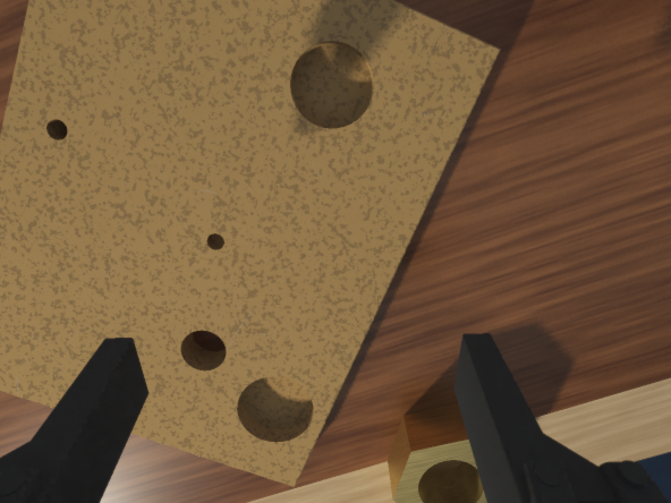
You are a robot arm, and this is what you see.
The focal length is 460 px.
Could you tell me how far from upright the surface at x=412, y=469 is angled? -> roughly 89 degrees
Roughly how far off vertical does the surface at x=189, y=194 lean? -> roughly 90 degrees
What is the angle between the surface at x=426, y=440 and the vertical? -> roughly 0 degrees
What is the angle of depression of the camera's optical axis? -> roughly 72 degrees
